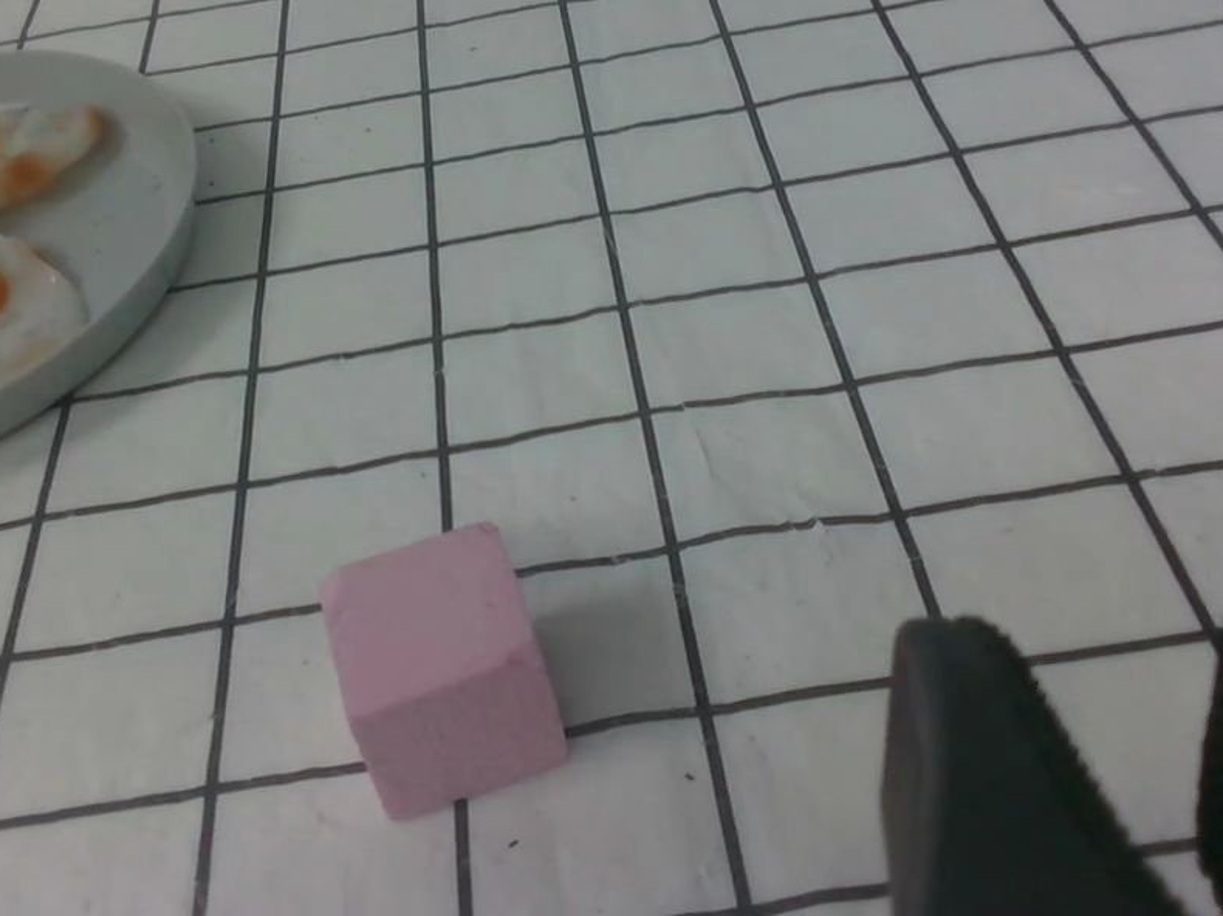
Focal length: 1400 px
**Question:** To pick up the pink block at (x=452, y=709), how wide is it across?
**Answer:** 0.034 m

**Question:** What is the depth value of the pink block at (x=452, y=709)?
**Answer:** 0.243 m

